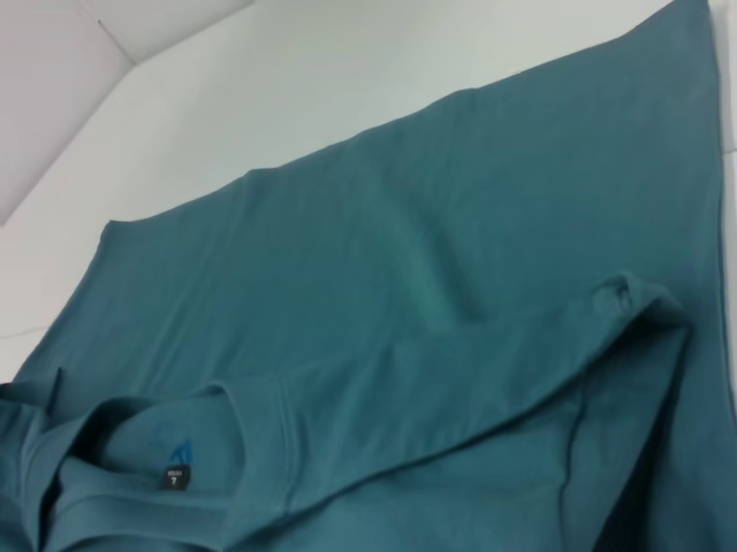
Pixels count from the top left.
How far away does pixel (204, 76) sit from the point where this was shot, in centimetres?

~88.7 cm

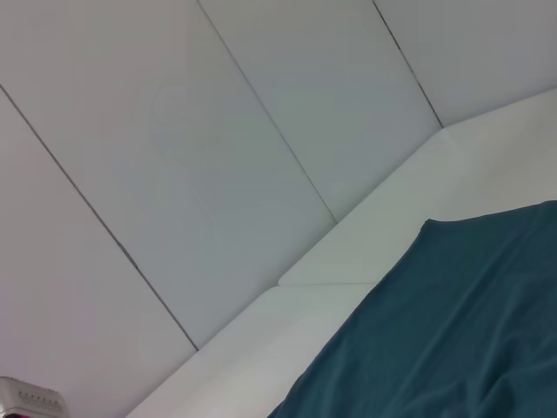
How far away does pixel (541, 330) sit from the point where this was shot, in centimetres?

~44.6 cm

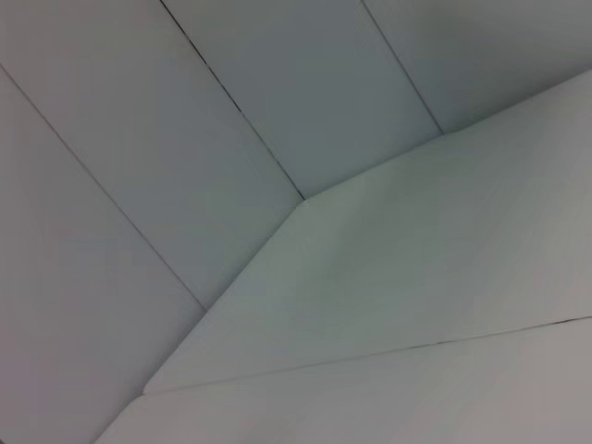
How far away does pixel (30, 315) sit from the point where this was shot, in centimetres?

~84.9 cm

